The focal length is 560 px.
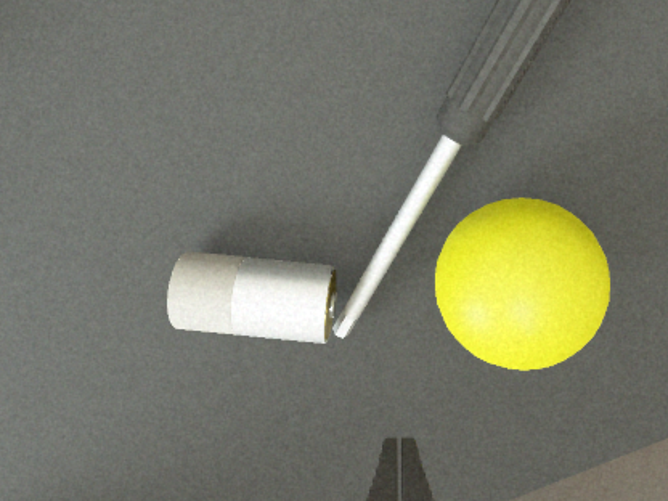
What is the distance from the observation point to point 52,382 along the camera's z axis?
0.822 ft

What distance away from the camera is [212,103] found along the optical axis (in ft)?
0.569

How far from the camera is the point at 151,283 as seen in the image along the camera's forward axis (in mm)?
214

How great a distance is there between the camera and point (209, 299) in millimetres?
182

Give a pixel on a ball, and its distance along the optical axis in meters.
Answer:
[522,283], 0.137 meters

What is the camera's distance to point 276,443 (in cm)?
25.2

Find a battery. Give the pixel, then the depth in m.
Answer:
(252, 296), 0.180 m

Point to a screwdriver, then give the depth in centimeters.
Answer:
[508,44], 13.5 centimeters

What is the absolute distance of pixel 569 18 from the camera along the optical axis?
14.3cm

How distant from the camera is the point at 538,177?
0.168 m
